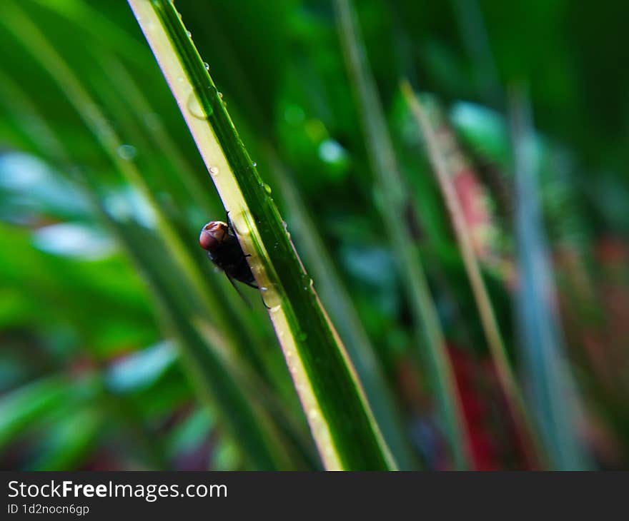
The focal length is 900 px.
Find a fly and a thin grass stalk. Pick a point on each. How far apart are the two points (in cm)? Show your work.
Fly: pixel (226, 252), depth ≈ 8.5 cm
Thin grass stalk: pixel (475, 280), depth ≈ 11.8 cm
Difference across the image ≈ 2.9 cm
Depth difference = 11.8 − 8.5 = 3.3 cm
Distance = √(difference across the image² + depth difference²) = √(2.9² + 3.3²) = 4.4 cm
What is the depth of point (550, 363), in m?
0.137
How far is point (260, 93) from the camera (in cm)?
14.4
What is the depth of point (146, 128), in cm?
13.4
